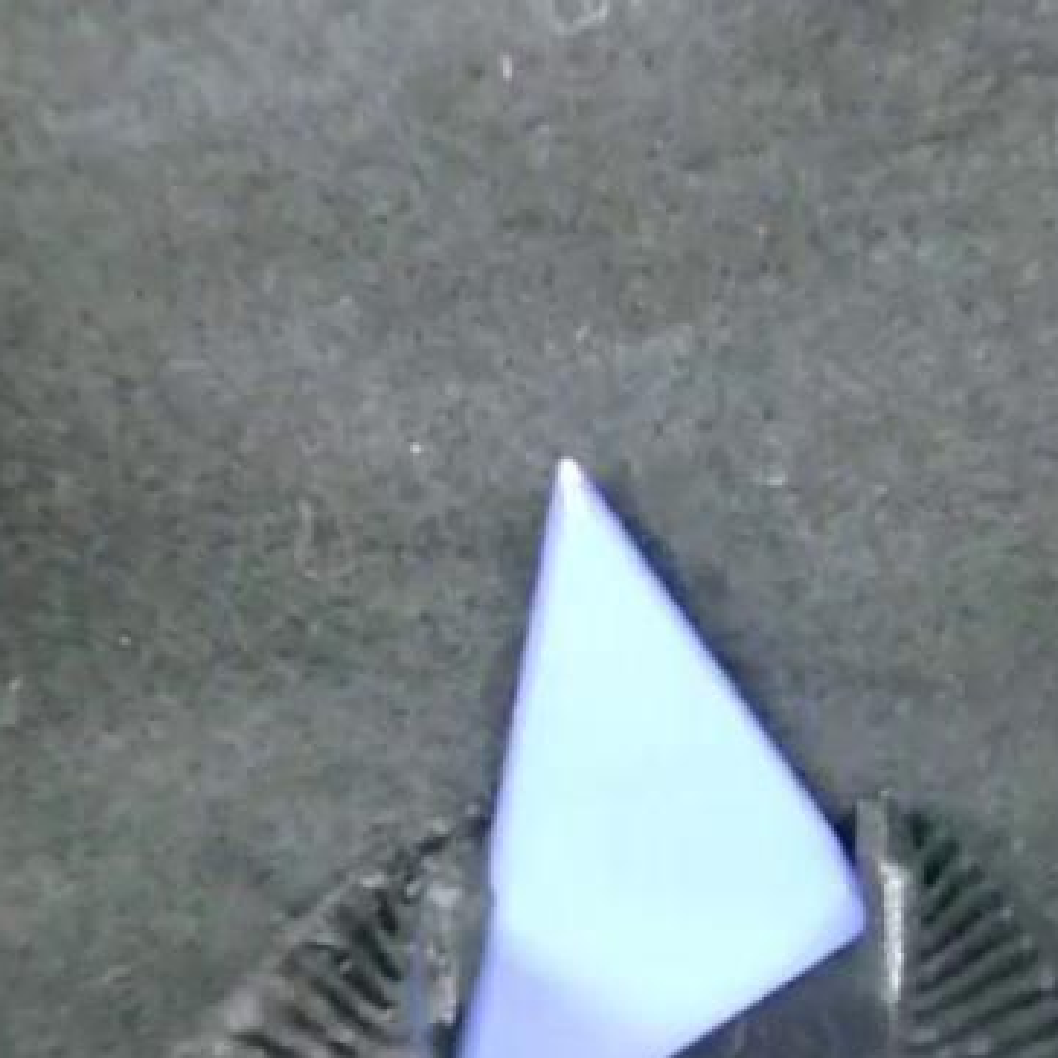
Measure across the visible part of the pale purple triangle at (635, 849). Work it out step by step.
Real size ≈ 3.2 cm
Opposite edges: (492, 826), (859, 887)
Size in pixels = √((859 − 492)² + (887 − 826)²) = 372 px
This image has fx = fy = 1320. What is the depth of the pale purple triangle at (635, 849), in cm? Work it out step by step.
Distance from the camera = focal length × real size ÷ size in pixels = 1320 × 3.2 ÷ 372 = 11.4 cm
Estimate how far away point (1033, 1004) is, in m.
0.098
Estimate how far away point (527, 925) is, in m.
0.111
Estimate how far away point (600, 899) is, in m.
0.111
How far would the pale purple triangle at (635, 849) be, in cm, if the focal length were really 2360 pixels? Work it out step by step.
Distance from the camera = focal length × real size ÷ size in pixels = 2360 × 3.2 ÷ 372 = 20.3 cm
